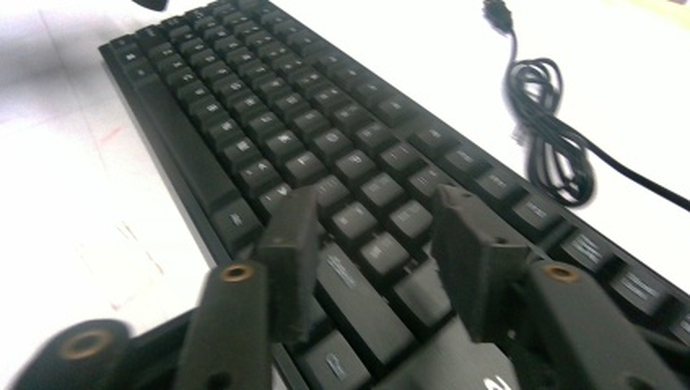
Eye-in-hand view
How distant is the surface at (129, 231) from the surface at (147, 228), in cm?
0.8 centimetres.
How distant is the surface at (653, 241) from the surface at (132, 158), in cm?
26.6 centimetres.
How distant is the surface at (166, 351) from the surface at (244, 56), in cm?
20.2 centimetres.
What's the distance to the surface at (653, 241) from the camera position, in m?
0.157 metres.
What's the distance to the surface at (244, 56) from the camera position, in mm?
223 millimetres.
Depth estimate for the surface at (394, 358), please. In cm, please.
11.4 centimetres.
